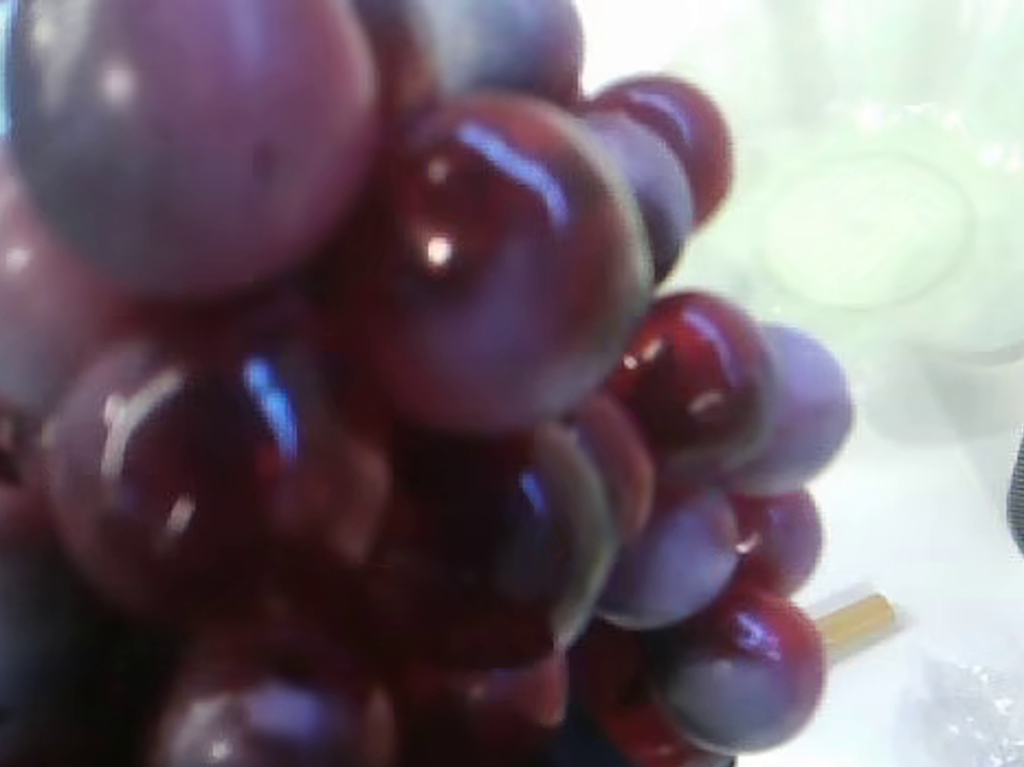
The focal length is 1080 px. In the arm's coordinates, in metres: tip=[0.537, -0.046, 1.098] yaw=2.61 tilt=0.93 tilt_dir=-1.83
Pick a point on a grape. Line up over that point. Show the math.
Grape: at (196, 137)
Spot straight below the gripper: (387, 711)
Offset right in the picture ≈ 0.013 m (measured in the arm's xy plane; from this camera angle, the point appears left of the landing spot)
Offset up in the picture ≈ 0.015 m
Picture right, in the arm's axes = (cos(yaw), sin(yaw)) = (cos(2.61), sin(2.61)) = (-0.862, 0.507)
Picture up, in the arm's axes = (-sin(yaw), cos(yaw)) = (-0.507, -0.862)
Move = offset right × picture right + offset up × picture up = 0.013 × (-0.862, 0.507) + 0.015 × (-0.507, -0.862) = (-0.019, -0.006) m
Goal = tip + move = (0.537, -0.046) + (-0.019, -0.006) = (0.518, -0.052) m
Length of the move = √((-0.019)² + (-0.006)²) = 0.01992 m
Already lined up (within 0.02 m)? 0.01992 < 0.02, so yes
